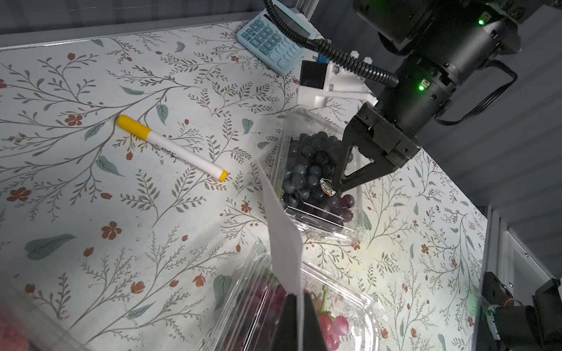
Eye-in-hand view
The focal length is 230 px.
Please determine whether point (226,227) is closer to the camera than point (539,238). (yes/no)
yes
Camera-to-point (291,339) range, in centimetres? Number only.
7.1
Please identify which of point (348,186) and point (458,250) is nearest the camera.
point (348,186)
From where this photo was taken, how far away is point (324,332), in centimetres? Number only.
23.3
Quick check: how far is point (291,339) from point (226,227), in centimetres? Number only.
23.4
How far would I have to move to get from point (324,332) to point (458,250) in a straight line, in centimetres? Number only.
39.3
